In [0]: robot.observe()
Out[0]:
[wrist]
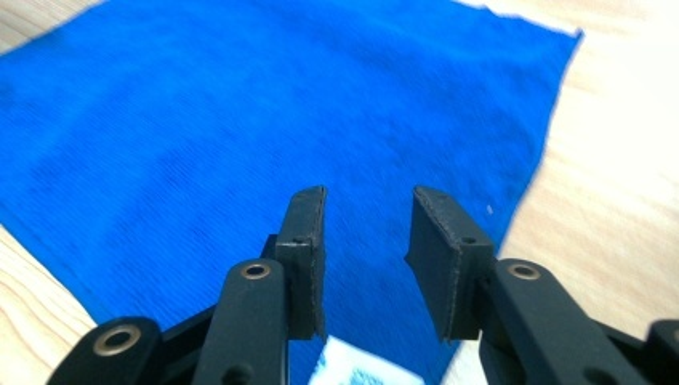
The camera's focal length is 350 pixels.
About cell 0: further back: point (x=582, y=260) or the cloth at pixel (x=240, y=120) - The cloth at pixel (x=240, y=120).
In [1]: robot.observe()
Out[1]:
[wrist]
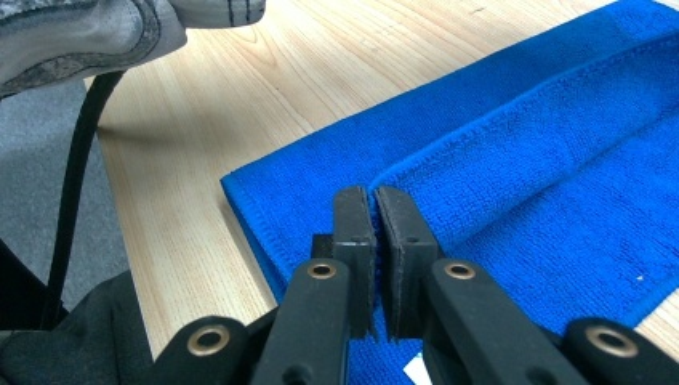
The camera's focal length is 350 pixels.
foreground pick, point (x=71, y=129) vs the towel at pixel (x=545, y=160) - The towel at pixel (x=545, y=160).
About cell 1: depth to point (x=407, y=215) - 87 millimetres.
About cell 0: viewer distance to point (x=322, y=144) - 179 millimetres.
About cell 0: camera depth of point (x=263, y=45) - 221 millimetres.
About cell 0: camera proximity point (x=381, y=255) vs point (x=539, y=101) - Point (x=381, y=255).
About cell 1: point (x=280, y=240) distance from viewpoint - 142 millimetres.
